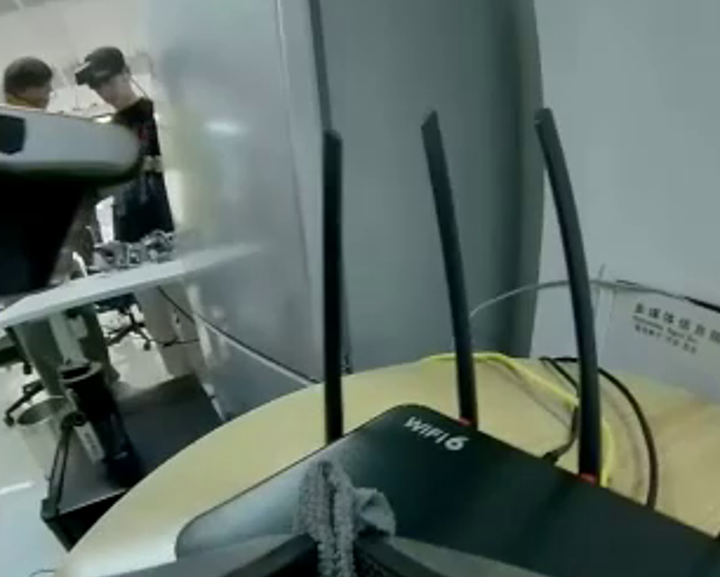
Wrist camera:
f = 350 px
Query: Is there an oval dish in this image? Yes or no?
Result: No
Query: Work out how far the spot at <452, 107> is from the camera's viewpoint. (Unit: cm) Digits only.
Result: 50.9
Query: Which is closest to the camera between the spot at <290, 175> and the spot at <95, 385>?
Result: spot at <290, 175>
